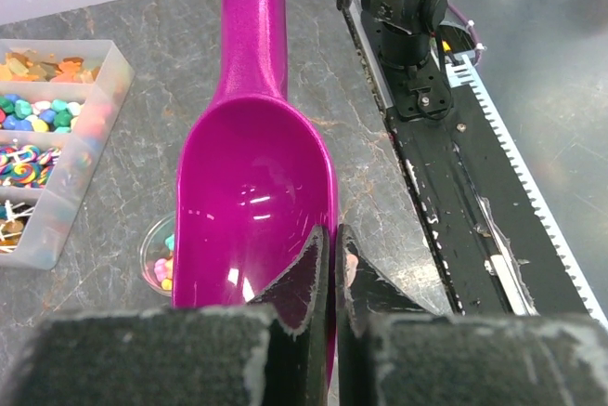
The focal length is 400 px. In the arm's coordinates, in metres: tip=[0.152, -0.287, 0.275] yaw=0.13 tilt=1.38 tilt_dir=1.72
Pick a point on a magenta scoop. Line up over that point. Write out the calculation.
Magenta scoop: at (257, 187)
Spot straight below the gripper: (333, 234)
Gap right in the picture ≈ -0.033 m
Gap up in the picture ≈ 0.024 m
Picture right, in the arm's axes = (cos(yaw), sin(yaw)) = (cos(0.13), sin(0.13)) = (0.992, 0.130)
Picture up, in the arm's axes = (-sin(yaw), cos(yaw)) = (-0.130, 0.992)
Move = gap right * picture right + gap up * picture up = -0.033 * (0.992, 0.130) + 0.024 * (-0.130, 0.992) = (-0.036, 0.020) m
New position = tip + move = (0.152, -0.287) + (-0.036, 0.020) = (0.116, -0.267) m
Distance to move = sqrt((-0.036)^2 + 0.020^2) = 0.041 m
Lined up already (within 0.02 m)? 0.041 >= 0.02, so no
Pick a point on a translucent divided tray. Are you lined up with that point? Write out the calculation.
Translucent divided tray: at (55, 199)
Spot straight below the gripper: (333, 234)
Gap right in the picture ≈ -0.332 m
Gap up in the picture ≈ 0.140 m
Picture right, in the arm's axes = (cos(yaw), sin(yaw)) = (cos(0.13), sin(0.13)) = (0.992, 0.130)
Picture up, in the arm's axes = (-sin(yaw), cos(yaw)) = (-0.130, 0.992)
Move = gap right * picture right + gap up * picture up = -0.332 * (0.992, 0.130) + 0.140 * (-0.130, 0.992) = (-0.348, 0.096) m
New position = tip + move = (0.152, -0.287) + (-0.348, 0.096) = (-0.196, -0.191) m
Distance to move = sqrt((-0.348)^2 + 0.096^2) = 0.361 m
Lined up (within 0.02 m)? 0.361 >= 0.02, so no
